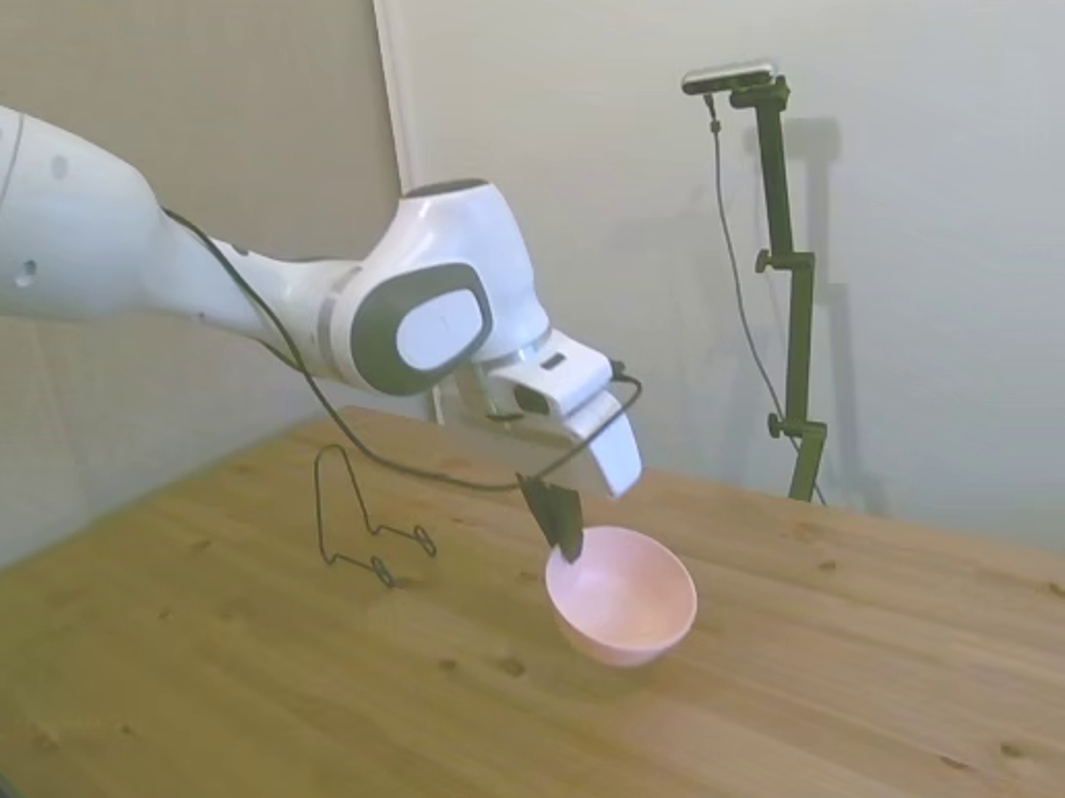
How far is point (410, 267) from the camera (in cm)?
55.6
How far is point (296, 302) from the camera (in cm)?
61.0
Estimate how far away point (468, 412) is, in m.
0.71
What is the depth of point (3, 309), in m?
0.43
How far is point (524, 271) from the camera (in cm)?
60.6
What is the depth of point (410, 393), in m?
0.56
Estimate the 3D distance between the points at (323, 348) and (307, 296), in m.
0.05
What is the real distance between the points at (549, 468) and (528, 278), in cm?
15.6
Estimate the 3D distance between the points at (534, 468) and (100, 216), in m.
0.39
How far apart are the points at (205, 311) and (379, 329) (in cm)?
13.8
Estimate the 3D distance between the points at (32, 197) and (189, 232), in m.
0.17
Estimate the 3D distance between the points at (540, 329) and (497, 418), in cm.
8.2
